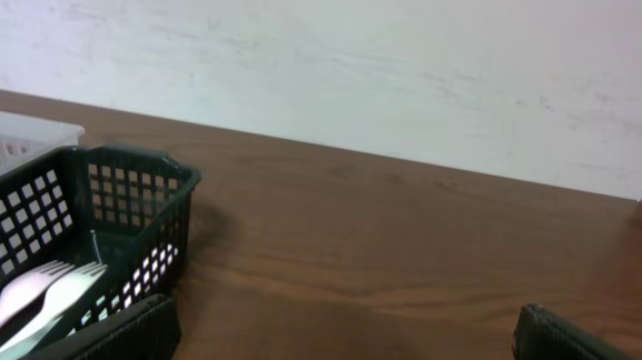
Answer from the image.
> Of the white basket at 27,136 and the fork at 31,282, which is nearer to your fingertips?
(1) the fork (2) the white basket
1
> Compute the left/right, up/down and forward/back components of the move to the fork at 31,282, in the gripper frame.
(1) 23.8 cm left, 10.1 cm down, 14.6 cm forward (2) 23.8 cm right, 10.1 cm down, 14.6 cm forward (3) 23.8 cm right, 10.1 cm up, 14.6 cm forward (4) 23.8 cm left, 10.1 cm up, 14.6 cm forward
1
